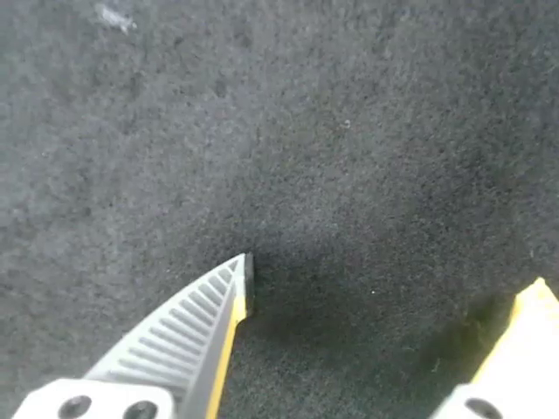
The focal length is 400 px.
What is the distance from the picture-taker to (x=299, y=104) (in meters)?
0.10

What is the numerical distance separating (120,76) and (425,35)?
0.08m

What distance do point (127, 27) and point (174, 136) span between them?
0.03 m

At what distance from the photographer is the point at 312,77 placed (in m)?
0.10

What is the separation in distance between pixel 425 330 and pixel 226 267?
0.06m

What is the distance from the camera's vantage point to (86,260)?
0.11 meters

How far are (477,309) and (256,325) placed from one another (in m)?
0.07

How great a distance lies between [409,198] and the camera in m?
0.11

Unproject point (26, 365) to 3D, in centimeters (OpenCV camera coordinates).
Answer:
(-7.2, 4.7, 11.8)

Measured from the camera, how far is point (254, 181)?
106mm

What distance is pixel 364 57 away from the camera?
4.02 inches

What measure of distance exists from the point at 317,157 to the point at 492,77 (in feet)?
0.18

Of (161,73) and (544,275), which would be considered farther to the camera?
(544,275)

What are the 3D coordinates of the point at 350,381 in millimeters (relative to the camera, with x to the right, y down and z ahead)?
(24, 53, 121)

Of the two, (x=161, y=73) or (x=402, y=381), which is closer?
(x=161, y=73)

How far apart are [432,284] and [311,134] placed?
56mm

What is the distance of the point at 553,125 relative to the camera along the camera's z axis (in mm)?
112

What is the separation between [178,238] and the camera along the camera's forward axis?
0.357 feet

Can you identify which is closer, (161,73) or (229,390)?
(161,73)

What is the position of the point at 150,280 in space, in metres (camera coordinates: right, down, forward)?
(-0.033, 0.021, 0.111)

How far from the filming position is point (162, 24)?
0.10 metres
